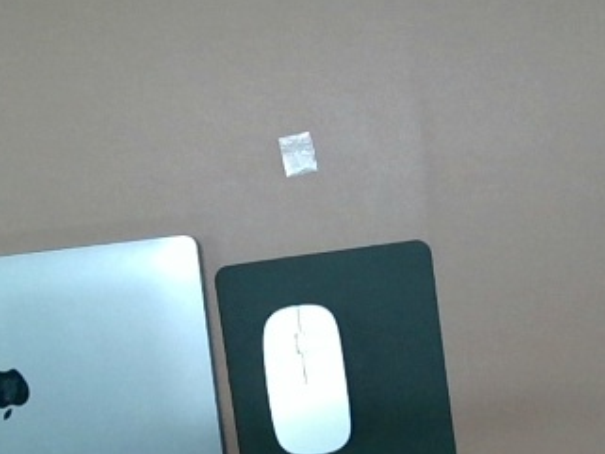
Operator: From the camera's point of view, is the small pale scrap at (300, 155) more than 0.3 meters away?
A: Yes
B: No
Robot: A: Yes
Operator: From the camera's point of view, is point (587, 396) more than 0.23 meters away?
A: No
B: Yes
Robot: B: Yes
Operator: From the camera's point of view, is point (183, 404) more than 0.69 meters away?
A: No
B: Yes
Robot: A: No
